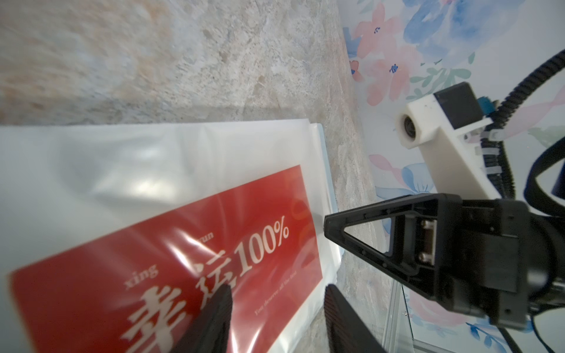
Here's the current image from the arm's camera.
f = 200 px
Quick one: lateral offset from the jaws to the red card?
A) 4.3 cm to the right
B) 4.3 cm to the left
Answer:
B
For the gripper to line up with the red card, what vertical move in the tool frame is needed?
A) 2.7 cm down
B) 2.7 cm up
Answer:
B
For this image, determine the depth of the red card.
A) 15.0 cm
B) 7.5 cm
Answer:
B
